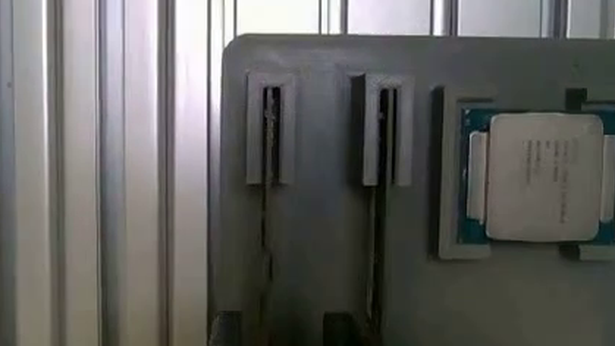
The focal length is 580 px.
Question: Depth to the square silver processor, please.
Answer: Around 7.4 inches.

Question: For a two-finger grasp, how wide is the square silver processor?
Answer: Around 1.5 inches.

